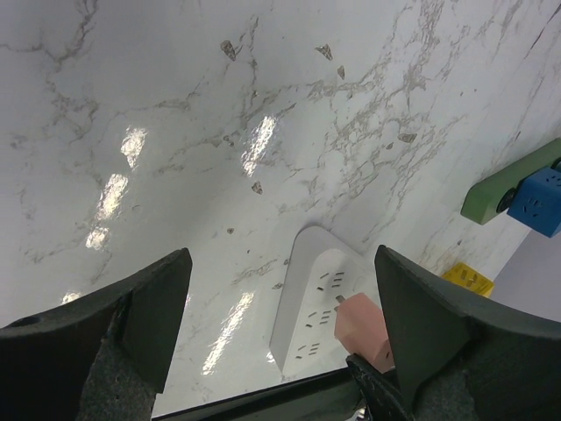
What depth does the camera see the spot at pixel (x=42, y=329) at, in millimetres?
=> 64 millimetres
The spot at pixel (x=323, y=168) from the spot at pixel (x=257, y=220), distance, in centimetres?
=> 6.2 centimetres
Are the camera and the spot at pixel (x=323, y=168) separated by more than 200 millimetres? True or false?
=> True
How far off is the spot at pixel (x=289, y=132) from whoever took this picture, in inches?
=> 8.5 inches
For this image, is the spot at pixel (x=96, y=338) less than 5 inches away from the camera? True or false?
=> True
